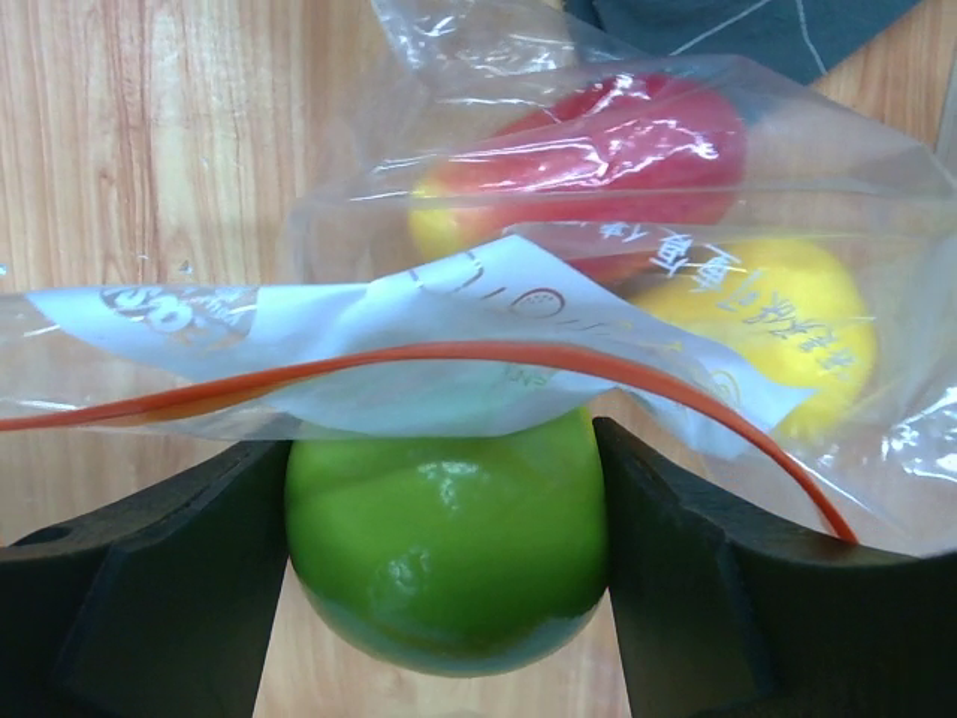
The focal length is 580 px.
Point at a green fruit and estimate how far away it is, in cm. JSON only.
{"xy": [450, 554], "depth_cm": 10.1}
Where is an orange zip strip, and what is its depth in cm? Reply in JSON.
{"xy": [198, 400], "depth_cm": 9.7}
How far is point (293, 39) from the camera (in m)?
0.201
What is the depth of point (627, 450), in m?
0.119
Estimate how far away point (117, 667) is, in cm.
6.9
